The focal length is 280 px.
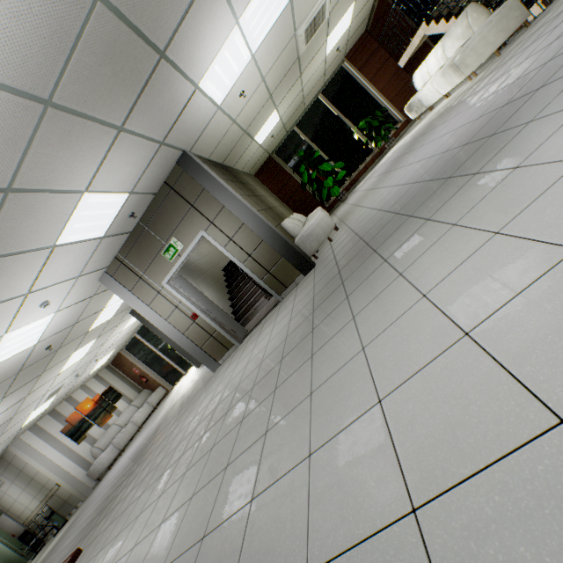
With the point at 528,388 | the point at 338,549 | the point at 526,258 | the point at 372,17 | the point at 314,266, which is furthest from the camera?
the point at 372,17

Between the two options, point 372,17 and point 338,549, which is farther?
point 372,17

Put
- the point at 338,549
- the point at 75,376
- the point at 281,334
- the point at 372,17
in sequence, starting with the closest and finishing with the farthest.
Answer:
1. the point at 338,549
2. the point at 281,334
3. the point at 372,17
4. the point at 75,376

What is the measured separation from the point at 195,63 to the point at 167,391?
48.4 ft

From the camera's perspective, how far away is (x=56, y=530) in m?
10.9

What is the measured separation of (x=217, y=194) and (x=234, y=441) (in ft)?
14.1

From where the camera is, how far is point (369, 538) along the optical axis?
0.94m

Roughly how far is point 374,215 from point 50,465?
13.6 metres

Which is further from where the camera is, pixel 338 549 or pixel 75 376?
pixel 75 376

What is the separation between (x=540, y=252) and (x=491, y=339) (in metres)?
0.47

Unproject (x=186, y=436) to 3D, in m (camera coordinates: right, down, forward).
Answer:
(-1.43, 2.33, 4.23)

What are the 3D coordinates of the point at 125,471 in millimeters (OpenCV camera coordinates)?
(-3904, 4740, 7039)

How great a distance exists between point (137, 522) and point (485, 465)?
3.90m

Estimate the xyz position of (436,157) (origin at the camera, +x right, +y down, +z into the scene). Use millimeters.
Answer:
(2097, -1670, 3803)

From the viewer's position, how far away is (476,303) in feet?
4.27

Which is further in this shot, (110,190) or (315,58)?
(315,58)

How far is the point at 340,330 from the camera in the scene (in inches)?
92.2

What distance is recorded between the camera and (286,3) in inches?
179

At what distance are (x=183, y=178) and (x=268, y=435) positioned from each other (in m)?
4.90

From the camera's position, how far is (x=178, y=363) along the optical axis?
47.1ft

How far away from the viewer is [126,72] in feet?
9.96

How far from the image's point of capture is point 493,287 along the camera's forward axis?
4.20 ft

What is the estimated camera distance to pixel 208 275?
9.44 m
